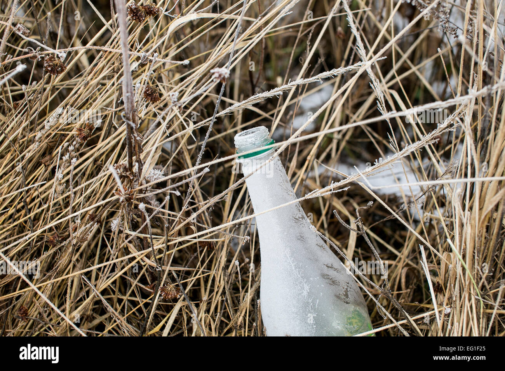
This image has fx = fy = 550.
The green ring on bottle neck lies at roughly 0.418 m from the camera.
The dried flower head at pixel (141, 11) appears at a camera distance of 0.446 m.
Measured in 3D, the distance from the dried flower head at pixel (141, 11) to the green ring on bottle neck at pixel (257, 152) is 0.150 m.
